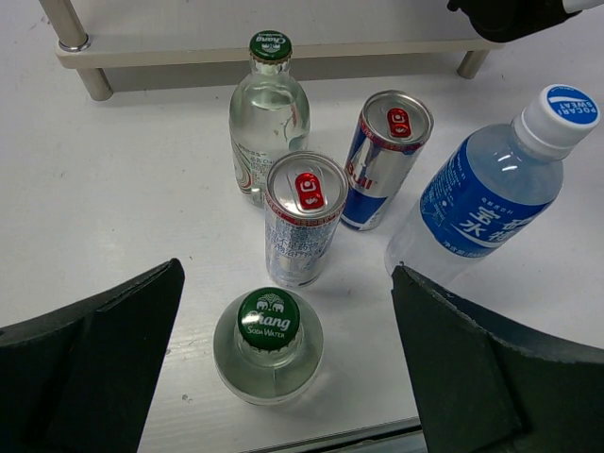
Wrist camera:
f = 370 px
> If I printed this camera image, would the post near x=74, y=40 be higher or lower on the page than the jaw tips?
higher
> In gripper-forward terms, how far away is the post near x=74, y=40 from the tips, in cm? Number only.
28.3
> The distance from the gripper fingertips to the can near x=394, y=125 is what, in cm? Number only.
15.9
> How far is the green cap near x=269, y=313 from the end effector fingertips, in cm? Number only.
2.0
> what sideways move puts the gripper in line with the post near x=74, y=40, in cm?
21.8 to the left
